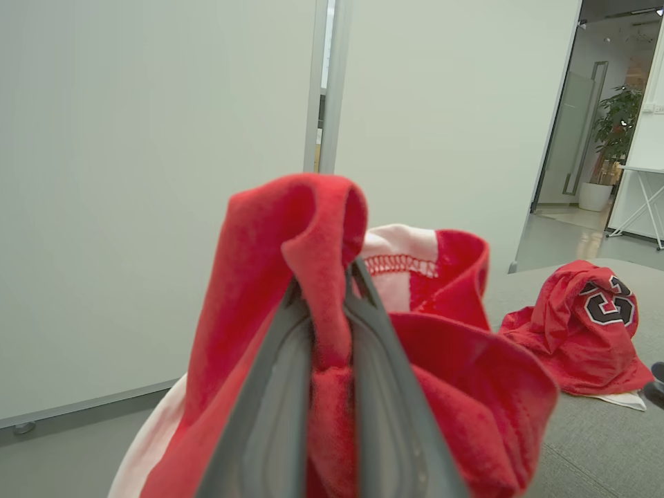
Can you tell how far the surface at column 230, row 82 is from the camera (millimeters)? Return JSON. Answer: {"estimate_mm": 643}
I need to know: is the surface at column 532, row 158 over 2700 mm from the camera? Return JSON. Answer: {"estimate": false}
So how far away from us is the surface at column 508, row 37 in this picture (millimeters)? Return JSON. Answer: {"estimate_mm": 1028}
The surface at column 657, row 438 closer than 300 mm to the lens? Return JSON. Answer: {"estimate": false}
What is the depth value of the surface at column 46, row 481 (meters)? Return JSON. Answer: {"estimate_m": 0.582}
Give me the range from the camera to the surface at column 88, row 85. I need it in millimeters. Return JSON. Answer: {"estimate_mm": 523}
